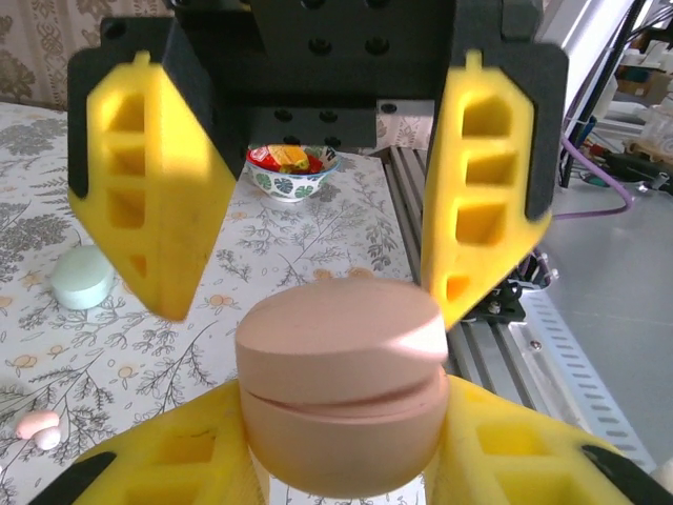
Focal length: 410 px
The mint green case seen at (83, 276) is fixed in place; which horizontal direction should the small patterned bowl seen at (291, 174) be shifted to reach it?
left
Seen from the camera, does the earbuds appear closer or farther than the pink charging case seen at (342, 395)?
farther
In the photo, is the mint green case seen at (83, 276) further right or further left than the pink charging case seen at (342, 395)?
left
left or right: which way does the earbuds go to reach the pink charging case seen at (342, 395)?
right
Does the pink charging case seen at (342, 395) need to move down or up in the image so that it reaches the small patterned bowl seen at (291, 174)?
up
